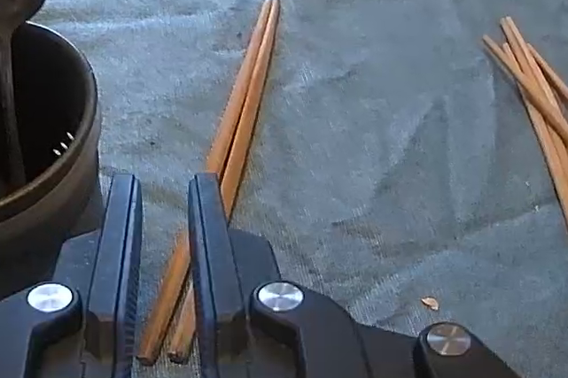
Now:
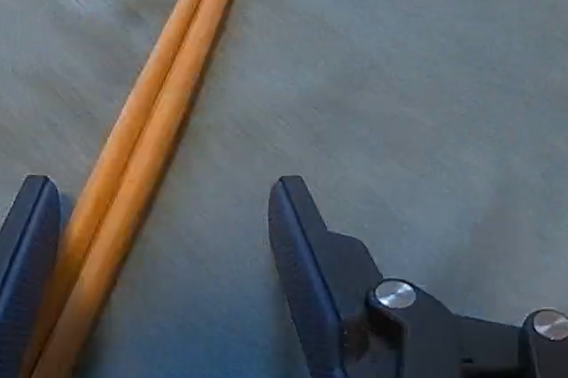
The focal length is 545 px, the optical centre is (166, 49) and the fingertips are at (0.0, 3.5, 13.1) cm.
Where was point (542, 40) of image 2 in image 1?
[445, 52]
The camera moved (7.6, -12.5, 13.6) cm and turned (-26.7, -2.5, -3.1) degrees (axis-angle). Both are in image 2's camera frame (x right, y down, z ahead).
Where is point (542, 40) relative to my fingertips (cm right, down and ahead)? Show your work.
Match in image 1: (445, 52)
Lens distortion: large, but it mostly cancels out here
Corrected for the turn = (445, 52) rotated by (26.7, 2.5, 3.1) degrees = (516, -206)
Disparity in y = -206 − 40 = -246 px
Pixels from centre = -206 − 49 = -255 px
Depth = (focal length × move down − pixels from centre × move ahead) / disparity = (545 × (-12.5) − (-255) × 13.6) / (-246) = (-6812.5 − (-3468)) / (-246) = -3344.5 / (-246) = 13.6 cm
Right of the camera ≈ 11.4 cm
Down from the camera ≈ -0.3 cm
From the fingertips = (right, down, depth) − fingertips = (11.4, -0.3, 13.6) − (0.0, 3.5, 13.1) = (11.4, -3.8, 0.5) cm
Between the fingers? no
